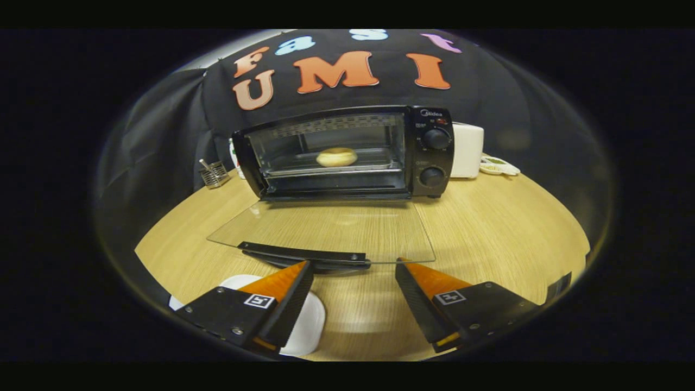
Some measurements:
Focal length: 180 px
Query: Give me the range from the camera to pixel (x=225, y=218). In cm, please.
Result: 36.4 centimetres
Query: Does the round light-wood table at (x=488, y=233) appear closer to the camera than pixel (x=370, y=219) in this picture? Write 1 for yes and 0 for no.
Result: 1
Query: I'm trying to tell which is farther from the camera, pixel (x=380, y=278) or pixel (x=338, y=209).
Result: pixel (x=338, y=209)
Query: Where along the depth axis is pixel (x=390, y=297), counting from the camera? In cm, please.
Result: 15.7 centimetres
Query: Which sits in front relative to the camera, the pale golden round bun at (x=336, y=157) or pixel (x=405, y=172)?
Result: pixel (x=405, y=172)
